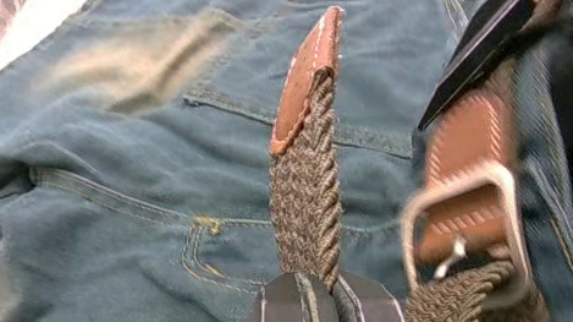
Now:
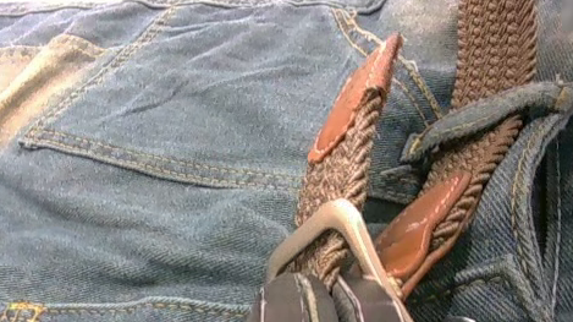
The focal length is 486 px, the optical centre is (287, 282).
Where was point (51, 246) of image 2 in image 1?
[221, 179]
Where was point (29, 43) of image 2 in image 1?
[180, 13]
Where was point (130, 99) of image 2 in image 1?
[268, 67]
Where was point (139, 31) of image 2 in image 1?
[272, 6]
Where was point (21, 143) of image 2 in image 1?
[185, 100]
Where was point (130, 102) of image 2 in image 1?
[269, 69]
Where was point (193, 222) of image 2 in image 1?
hidden
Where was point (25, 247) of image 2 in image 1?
[200, 178]
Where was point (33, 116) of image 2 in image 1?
[191, 78]
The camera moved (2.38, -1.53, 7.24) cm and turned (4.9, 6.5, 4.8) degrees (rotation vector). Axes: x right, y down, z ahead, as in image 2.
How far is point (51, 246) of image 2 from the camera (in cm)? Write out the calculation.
Match in image 1: (221, 179)
Lens distortion: small
Without the rotation = (221, 179) rotated by (-4.9, -6.5, -4.8) degrees = (158, 228)
Shift in x = 158 - 51 = 107 px
Pixels from centre = 158 - 287 = -129 px
Depth = (focal length * move right - pixels from centre * move ahead) / shift = (486 * 2.38 - (-129) * 7.24) / 107 = (1156.68 - (-933.96)) / 107 = 2090.64 / 107 = 19.5 cm
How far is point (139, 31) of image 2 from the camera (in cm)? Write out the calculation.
Match in image 1: (272, 6)
Lens distortion: small
Without the rotation = (272, 6) rotated by (-4.9, -6.5, -4.8) degrees = (198, 60)
Shift in x = 198 - 139 = 59 px
Pixels from centre = 198 - 287 = -89 px
Depth = (focal length * move right - pixels from centre * move ahead) / shift = (486 * 2.38 - (-89) * 7.24) / 59 = (1156.68 - (-644.36)) / 59 = 1801.04 / 59 = 30.5 cm
